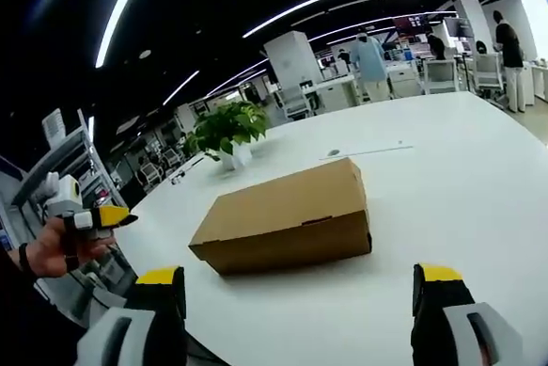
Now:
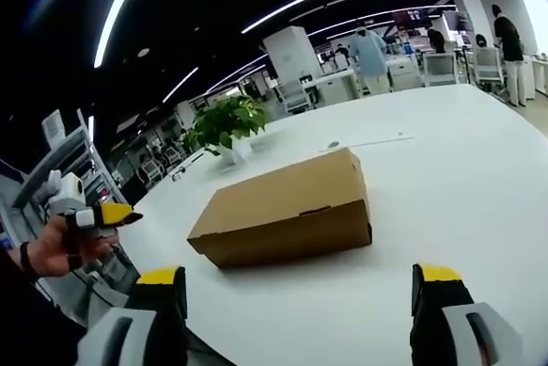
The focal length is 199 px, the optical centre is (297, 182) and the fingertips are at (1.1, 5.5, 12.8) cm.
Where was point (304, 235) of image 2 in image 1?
[305, 244]
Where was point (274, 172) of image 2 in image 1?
[275, 180]
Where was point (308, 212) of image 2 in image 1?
[310, 221]
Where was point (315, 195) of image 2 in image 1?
[316, 204]
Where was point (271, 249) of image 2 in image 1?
[272, 257]
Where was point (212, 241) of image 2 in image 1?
[214, 248]
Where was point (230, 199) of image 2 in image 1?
[232, 206]
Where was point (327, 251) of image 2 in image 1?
[328, 259]
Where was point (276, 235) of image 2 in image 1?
[278, 243]
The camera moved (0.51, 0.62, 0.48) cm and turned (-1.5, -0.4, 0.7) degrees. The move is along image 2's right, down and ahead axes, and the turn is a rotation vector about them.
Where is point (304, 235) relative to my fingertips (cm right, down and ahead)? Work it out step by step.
Match in image 1: (305, 244)
Lens distortion: small
Without the rotation = (305, 244) rotated by (1.5, 0.4, -0.7) degrees = (307, 238)
Parallax in x = 307 - 304 = 3 px, too small to triangulate
Depth by eye: about 26.5 cm
Right of the camera: about 0.8 cm
Down from the camera: about 7.4 cm
From the fingertips = (right, down, depth) - fingertips = (0.8, 7.4, 26.5) - (1.1, 5.5, 12.8) = (-0.3, 1.9, 13.7) cm
Would the fingertips close on that exact spot? no
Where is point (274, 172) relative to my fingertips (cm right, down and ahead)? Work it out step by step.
Match in image 1: (275, 180)
Lens distortion: small
Without the rotation = (275, 180) rotated by (1.5, 0.4, -0.7) degrees = (276, 175)
Parallax in y = 175 - 172 = 3 px, too small to triangulate
Depth by eye: about 37.7 cm
Right of the camera: about -4.6 cm
Down from the camera: about -1.8 cm
From the fingertips = (right, down, depth) - fingertips = (-4.6, -1.8, 37.7) - (1.1, 5.5, 12.8) = (-5.7, -7.3, 24.9) cm
Would the fingertips close on that exact spot? no
